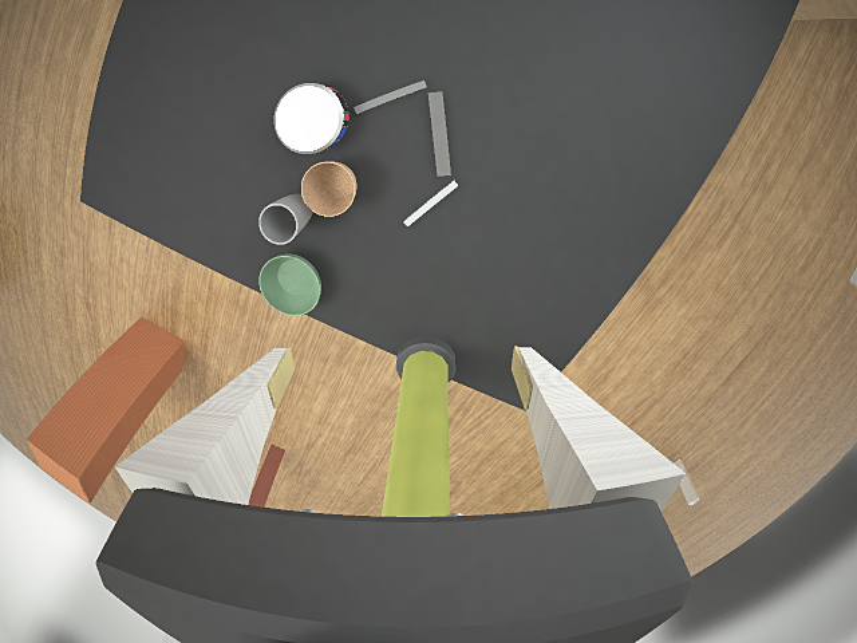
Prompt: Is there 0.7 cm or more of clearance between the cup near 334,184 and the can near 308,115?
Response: Yes

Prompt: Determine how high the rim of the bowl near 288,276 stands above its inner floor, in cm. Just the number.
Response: 2.8

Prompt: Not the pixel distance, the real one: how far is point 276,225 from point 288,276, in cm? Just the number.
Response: 9.2

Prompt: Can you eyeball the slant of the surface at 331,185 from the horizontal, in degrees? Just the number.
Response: 1

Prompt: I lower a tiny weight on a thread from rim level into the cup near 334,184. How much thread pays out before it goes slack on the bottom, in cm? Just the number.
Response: 4.6

